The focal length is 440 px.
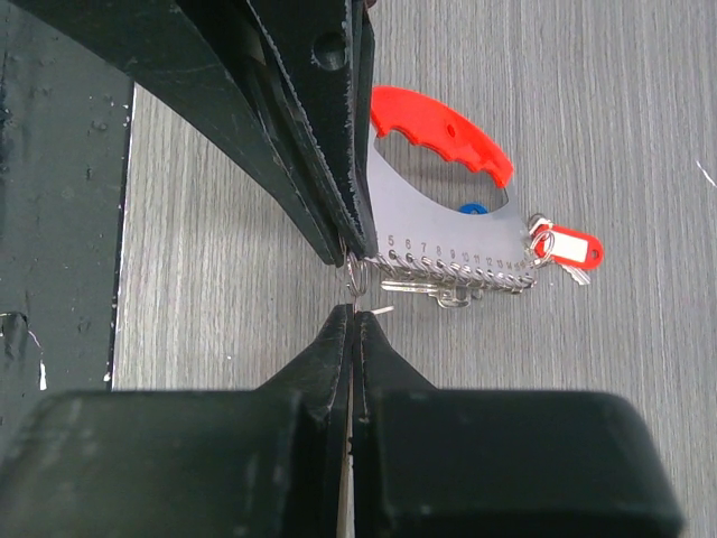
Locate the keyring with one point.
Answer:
[448, 233]

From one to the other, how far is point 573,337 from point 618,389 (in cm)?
4.5

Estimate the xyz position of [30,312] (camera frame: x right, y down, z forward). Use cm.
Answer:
(-16.5, 2.2, 21.8)

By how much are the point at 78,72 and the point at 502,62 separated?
0.813 feet

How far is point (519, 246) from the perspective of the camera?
0.250 m

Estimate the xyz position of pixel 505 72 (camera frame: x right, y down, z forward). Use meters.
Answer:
(0.094, -0.126, 0.280)

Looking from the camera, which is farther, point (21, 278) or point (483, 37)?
point (483, 37)

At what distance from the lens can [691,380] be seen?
0.935 feet

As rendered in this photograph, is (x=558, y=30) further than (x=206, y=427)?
Yes

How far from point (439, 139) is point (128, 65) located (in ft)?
0.507

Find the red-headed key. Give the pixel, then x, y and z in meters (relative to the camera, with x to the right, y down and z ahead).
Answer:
(566,248), at (0.129, -0.013, 0.274)

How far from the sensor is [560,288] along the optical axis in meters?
0.273

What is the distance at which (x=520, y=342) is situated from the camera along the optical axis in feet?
0.870

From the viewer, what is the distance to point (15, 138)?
222mm

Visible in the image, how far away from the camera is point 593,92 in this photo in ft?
0.955

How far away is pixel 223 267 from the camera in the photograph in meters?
0.237

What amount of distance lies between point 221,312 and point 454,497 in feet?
0.725

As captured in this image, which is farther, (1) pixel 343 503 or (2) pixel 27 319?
(2) pixel 27 319

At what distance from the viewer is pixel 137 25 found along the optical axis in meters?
0.077
